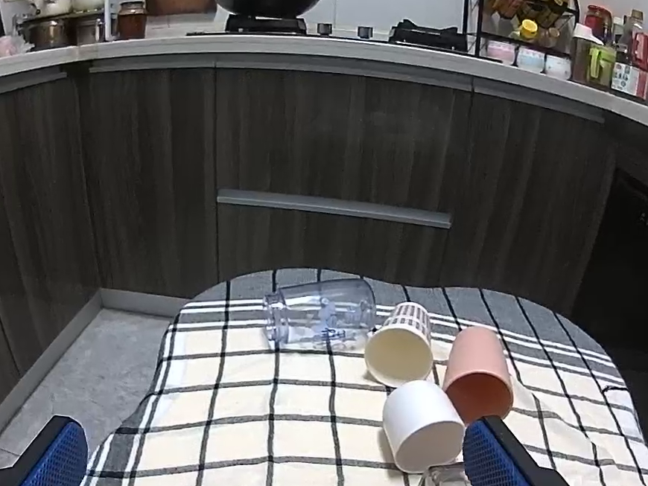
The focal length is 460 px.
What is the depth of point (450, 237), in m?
1.103
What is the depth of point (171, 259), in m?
1.285
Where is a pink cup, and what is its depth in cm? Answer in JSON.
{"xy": [476, 384], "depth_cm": 42.9}
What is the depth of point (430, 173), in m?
1.033
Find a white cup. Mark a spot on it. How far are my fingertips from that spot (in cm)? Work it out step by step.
Where the fingertips would meet: at (274, 410), depth ≈ 13.1 cm
White cup: at (398, 354), depth ≈ 47.2 cm
Ahead = object depth - fingertip depth = 47.2 - 13.1 = 34.1 cm
Right of the fingertips ≈ 13.1 cm
Down from the fingertips ≈ 3.3 cm
Straight-line distance = √(ahead² + right² + down²) = √(34.1² + 13.1² + 3.3²) = 36.7 cm
